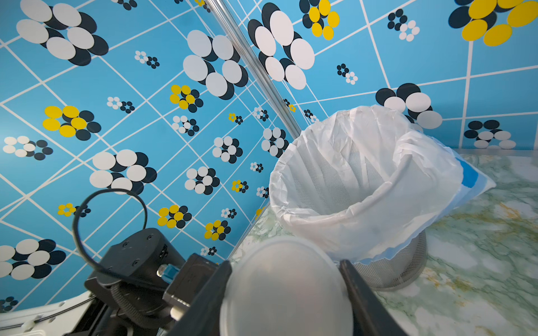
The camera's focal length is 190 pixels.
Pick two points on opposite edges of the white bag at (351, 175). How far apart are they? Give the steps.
Physical span ≈ 25.1 cm
Endpoints: (299, 136), (423, 229)
Apparent span = √((423 - 299)² + (229 - 136)²) = 155 px
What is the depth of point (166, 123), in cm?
59.1
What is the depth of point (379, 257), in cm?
25.5
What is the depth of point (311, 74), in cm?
62.2
